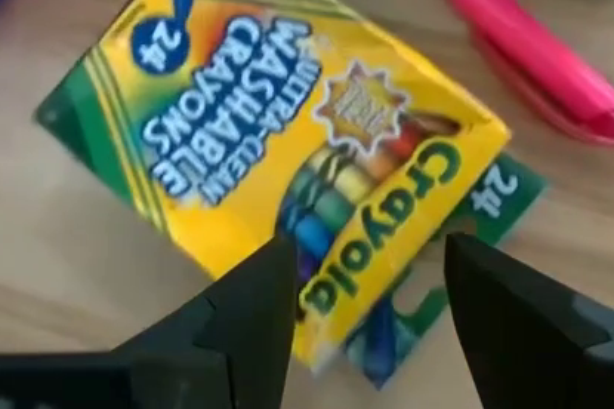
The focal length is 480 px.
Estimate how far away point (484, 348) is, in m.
0.09
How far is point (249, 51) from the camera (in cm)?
11.2
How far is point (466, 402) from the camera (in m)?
0.14
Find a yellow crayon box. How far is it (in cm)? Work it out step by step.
Location: (278, 162)
Endpoints: (122, 12), (414, 251)
Size in the image = √((414 - 122)² + (251 - 12)²) = 377 px
Actual size ≈ 9.0 cm
Distance from the camera = focal length × actual size / size in the image = 480 × 9.0 / 377 = 11.5 cm
